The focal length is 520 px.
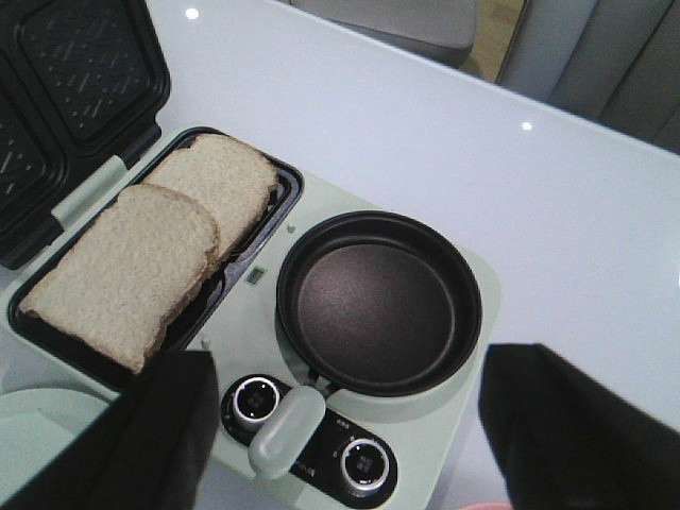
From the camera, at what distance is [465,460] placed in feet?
1.40

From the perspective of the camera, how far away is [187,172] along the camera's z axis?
1.532 ft

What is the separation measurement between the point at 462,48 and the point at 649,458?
1.26 meters

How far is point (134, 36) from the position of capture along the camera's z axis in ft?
1.46

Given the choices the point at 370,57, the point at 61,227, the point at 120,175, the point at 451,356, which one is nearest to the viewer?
the point at 451,356

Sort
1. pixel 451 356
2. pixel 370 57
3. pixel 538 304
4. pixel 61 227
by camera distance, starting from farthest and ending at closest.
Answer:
pixel 370 57 → pixel 538 304 → pixel 61 227 → pixel 451 356

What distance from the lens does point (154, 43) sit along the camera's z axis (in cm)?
46.4

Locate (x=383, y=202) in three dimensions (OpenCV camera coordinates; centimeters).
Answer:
(5.0, -4.4, 56.4)

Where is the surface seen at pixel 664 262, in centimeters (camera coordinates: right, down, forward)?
(34.8, 2.1, 56.2)

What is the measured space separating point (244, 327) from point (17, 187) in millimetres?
201

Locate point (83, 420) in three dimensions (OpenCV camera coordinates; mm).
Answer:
(-194, 136, 404)

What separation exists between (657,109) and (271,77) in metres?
0.80

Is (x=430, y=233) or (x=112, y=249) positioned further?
(x=430, y=233)

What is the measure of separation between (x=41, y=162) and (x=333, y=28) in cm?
45.0

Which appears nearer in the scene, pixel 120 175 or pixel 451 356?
pixel 451 356

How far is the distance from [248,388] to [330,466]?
0.252 ft

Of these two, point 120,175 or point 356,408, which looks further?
point 120,175

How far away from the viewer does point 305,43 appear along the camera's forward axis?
27.59 inches

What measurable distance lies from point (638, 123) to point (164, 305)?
1054mm

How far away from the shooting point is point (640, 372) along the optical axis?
48.9 centimetres

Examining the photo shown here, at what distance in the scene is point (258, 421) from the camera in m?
0.35

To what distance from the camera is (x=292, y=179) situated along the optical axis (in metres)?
0.49

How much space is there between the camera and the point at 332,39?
71.0 cm
